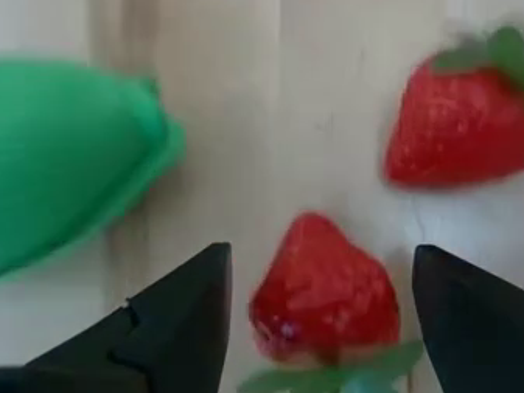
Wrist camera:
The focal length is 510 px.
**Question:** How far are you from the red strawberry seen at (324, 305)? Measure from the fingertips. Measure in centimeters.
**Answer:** About 1.1cm.

